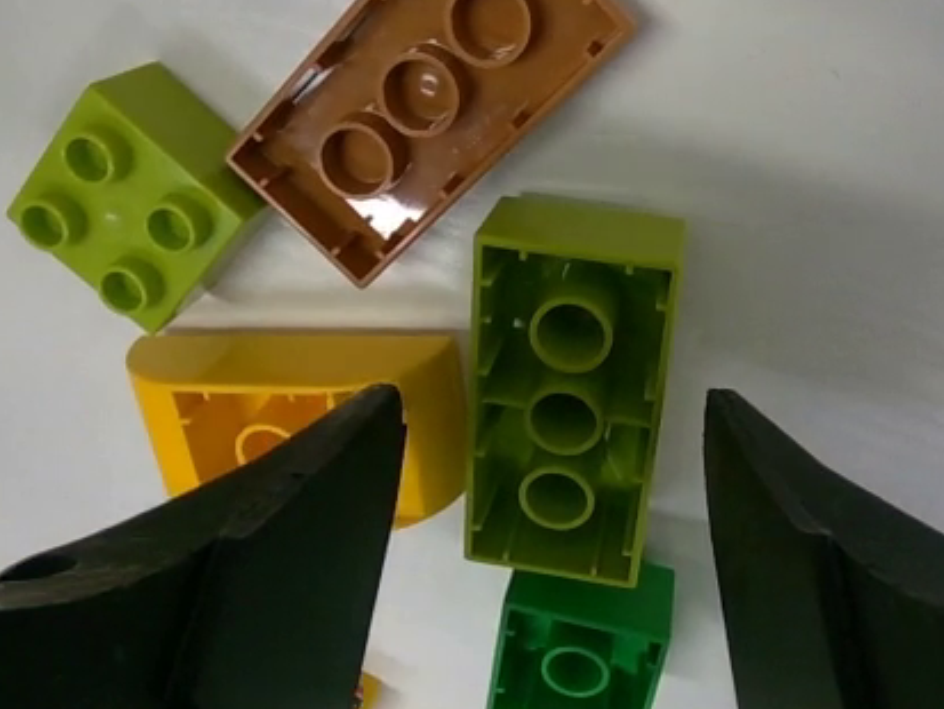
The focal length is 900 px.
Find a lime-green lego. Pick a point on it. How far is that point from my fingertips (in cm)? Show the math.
Where the fingertips would meet: pixel (549, 408), depth ~ 14.9 cm
Lime-green lego: pixel (136, 202), depth ~ 14.5 cm
Forward = object depth - fingertip depth = 14.5 - 14.9 = -0.4 cm
Right of the fingertips ~ -6.7 cm
Down from the fingertips ~ -3.4 cm
Total distance = sqrt(forward**2 + right**2 + down**2) = sqrt((-0.4)**2 + (-6.7)**2 + (-3.4)**2) = 7.5 cm
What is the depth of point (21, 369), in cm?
18.7
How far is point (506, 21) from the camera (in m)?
0.136
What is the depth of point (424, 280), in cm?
16.4
